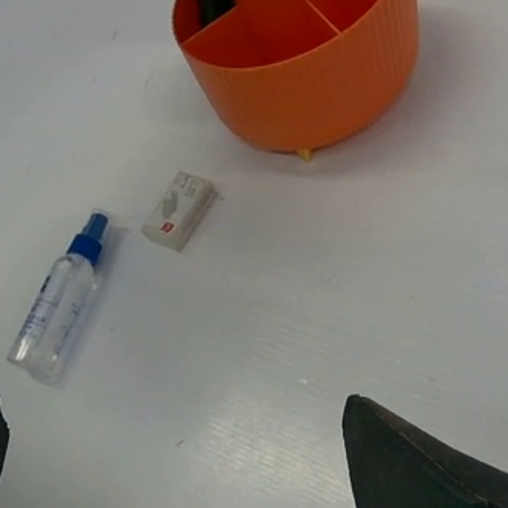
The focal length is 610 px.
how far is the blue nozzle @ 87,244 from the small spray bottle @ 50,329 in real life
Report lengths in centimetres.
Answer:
6.8 centimetres
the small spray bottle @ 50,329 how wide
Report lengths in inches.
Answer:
1.3 inches
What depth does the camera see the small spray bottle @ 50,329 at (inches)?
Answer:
16.8 inches
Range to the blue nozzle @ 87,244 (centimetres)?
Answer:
44.2 centimetres
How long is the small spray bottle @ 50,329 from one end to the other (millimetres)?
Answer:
129 millimetres
